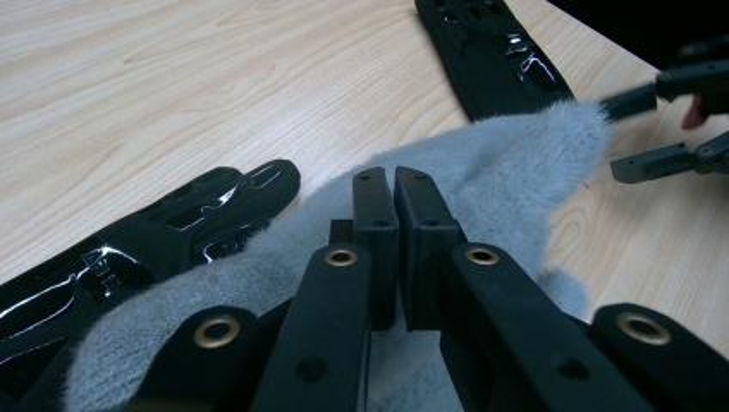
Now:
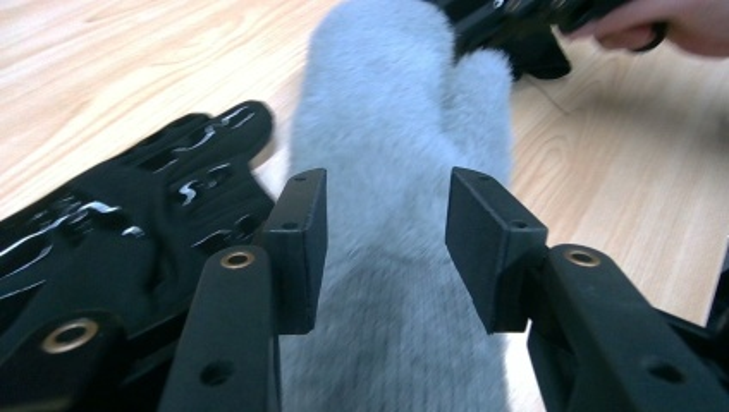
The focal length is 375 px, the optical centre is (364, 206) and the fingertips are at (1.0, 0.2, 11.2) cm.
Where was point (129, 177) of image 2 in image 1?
[156, 233]
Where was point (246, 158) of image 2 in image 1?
[269, 218]
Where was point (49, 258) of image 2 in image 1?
[69, 313]
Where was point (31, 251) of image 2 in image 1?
[53, 304]
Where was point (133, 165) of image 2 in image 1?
[161, 220]
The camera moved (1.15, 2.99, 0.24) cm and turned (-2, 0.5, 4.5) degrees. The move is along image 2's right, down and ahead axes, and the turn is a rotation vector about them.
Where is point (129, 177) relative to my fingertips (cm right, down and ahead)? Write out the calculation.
Match in image 1: (156, 233)
Lens distortion: small
With the camera's turn undone = (156, 233) rotated by (2, -0.5, -4.5) degrees = (155, 236)
Disparity in y = 236 - 177 = 59 px
Pixels from centre = 236 - 206 = 30 px
Depth = (focal length * move down - pixels from centre * move ahead) / disparity = (375 * 2.99 - 30 * 0.24) / 59 = (1121.25 - 7.2) / 59 = 1114.05 / 59 = 18.9 cm
Right of the camera = (x - centre x) * depth / focal length = (129 - 364) * 18.9 / 375 = -11.8 cm
Down from the camera = (y - centre y) * depth / focal length = (177 - 206) * 18.9 / 375 = -1.5 cm
From the fingertips = (right, down, depth) - fingertips = (-11.8, -1.5, 18.9) - (1.0, 0.2, 11.2) = (-12.8, -1.7, 7.7) cm
Would closing now pinch that exact spot? no
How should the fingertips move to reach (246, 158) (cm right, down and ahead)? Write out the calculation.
Match in image 1: (269, 218)
Lens distortion: small
With the camera's turn undone = (269, 218) rotated by (2, -0.5, -4.5) degrees = (266, 212)
Disparity in y = 212 - 158 = 54 px
Pixels from centre = 212 - 206 = 6 px
Depth = (focal length * move down - pixels from centre * move ahead) / disparity = (375 * 2.99 - 6 * 0.24) / 54 = (1121.25 - 1.44) / 54 = 1119.81 / 54 = 20.7 cm
Right of the camera = (x - centre x) * depth / focal length = (246 - 364) * 20.7 / 375 = -6.5 cm
Down from the camera = (y - centre y) * depth / focal length = (158 - 206) * 20.7 / 375 = -2.6 cm
From the fingertips = (right, down, depth) - fingertips = (-6.5, -2.6, 20.7) - (1.0, 0.2, 11.2) = (-7.5, -2.8, 9.5) cm
Would closing now pinch that exact spot? no
